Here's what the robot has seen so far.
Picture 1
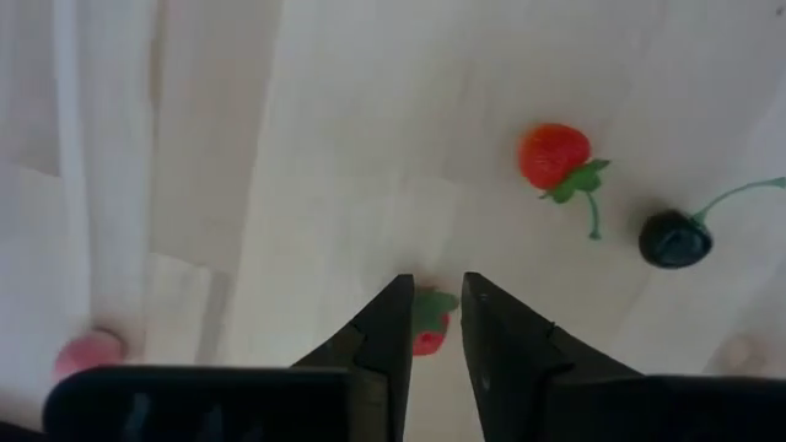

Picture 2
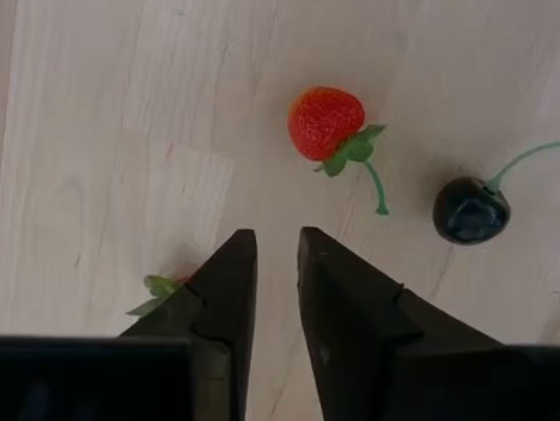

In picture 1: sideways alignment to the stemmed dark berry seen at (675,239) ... Right by 3.9 in.
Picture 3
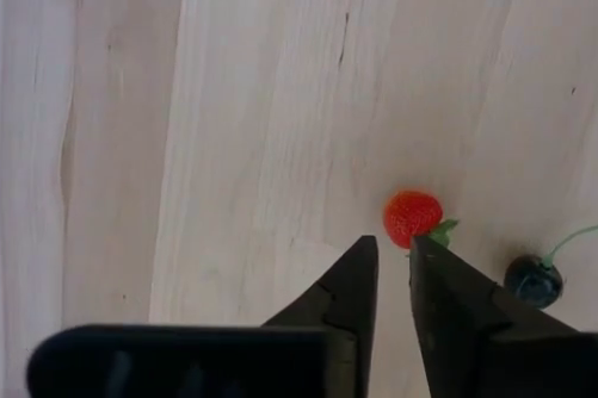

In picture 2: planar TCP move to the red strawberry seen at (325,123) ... Right by 1.0 in / up by 0.7 in.
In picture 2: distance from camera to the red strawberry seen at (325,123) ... 6.2 in.
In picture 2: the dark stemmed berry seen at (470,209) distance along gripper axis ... 1.8 in.
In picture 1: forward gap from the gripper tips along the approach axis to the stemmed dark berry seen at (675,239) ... 1.8 in.
